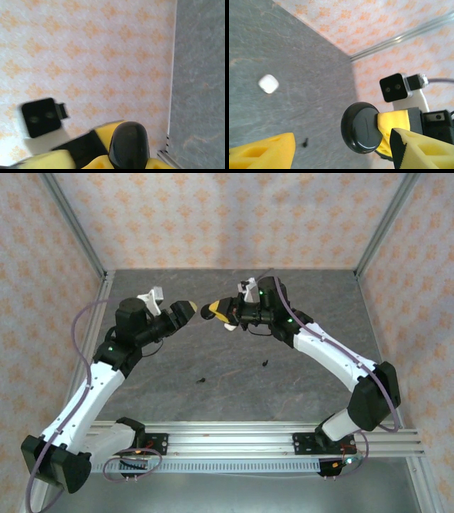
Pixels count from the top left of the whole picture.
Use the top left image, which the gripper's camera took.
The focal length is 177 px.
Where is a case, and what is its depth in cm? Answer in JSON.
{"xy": [128, 153], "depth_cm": 8.4}
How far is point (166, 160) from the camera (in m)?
0.685
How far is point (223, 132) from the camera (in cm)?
40.7
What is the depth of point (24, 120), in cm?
18.8
